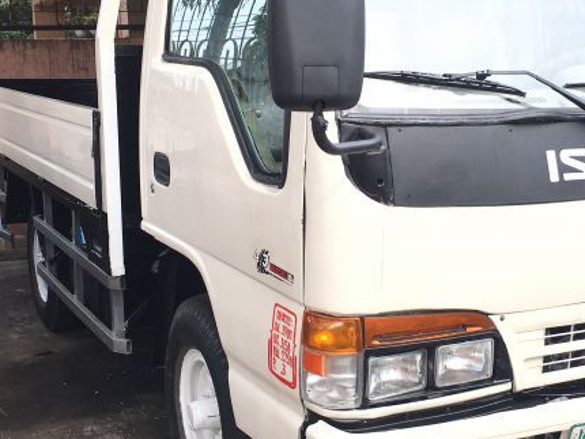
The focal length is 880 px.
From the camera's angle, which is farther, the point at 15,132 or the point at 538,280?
the point at 15,132

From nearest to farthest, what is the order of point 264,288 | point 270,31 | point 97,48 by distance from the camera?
point 270,31 → point 264,288 → point 97,48

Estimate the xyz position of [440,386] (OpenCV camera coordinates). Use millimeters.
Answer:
(408, 462, 2428)

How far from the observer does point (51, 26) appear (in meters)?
8.68

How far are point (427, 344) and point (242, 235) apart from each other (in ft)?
2.29

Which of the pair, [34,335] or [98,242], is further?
[34,335]

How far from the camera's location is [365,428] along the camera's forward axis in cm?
239

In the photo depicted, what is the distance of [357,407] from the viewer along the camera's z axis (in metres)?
2.36

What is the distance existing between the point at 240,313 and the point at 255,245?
25 centimetres

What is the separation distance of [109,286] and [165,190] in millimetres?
559

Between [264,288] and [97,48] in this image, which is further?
[97,48]

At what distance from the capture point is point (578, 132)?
250cm

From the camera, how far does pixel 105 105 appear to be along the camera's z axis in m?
3.49

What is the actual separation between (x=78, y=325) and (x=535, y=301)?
149 inches

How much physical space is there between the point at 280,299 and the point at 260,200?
30 cm

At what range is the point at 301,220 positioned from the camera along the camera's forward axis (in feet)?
7.85

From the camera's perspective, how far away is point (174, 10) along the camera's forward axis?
3.33 meters

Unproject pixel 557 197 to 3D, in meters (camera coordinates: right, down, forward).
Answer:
(0.75, -0.06, 2.45)

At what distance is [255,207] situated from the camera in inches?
104

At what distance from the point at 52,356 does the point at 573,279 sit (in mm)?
3499

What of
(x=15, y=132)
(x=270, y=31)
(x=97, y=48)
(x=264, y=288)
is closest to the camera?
(x=270, y=31)

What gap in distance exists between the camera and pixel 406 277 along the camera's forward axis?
91.6 inches

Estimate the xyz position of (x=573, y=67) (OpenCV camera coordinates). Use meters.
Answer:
(0.89, -0.48, 2.73)
